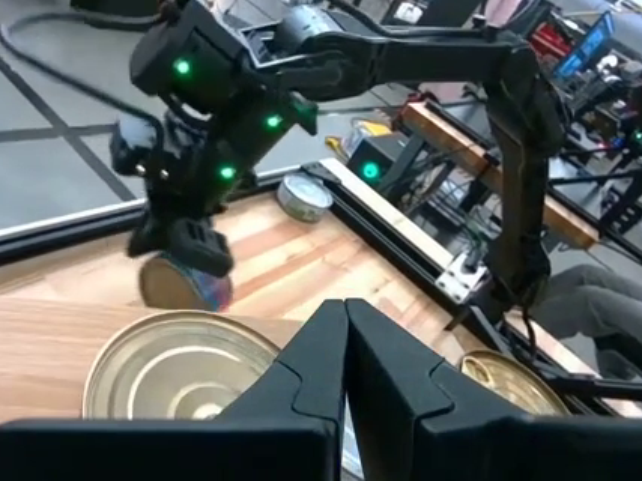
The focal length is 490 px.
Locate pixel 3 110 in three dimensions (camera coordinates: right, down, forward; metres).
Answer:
(-1.326, -0.544, 1.969)

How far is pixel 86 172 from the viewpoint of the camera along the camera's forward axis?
1.942 metres

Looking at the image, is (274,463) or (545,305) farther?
(545,305)

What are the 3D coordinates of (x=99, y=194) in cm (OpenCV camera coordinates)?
(-87.0, -18.1, 187.9)

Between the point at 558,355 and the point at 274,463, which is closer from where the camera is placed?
the point at 274,463

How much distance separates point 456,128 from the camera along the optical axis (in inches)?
70.16

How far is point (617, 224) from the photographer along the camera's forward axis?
1.679 meters

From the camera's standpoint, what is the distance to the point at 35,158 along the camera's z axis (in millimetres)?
1855

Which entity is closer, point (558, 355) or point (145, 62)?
point (145, 62)

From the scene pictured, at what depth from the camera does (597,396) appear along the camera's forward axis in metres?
0.666

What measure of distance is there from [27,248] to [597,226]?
1.689 m

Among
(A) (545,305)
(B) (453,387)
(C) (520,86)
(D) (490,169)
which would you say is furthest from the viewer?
(A) (545,305)

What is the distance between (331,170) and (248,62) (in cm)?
54.7

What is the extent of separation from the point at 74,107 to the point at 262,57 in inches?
88.28

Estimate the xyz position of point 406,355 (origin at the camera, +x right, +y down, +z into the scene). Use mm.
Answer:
(13, 18, 77)

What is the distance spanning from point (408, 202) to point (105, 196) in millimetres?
1379

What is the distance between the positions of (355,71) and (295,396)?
13.75 inches

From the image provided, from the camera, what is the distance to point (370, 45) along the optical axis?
1.210 ft

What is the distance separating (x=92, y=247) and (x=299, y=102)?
0.893ft

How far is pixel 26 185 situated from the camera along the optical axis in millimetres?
1722

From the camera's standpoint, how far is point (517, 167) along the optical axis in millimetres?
547

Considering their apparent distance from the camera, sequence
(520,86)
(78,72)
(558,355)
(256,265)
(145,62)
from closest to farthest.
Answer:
(145,62)
(520,86)
(256,265)
(558,355)
(78,72)

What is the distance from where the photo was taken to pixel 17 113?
2.004m
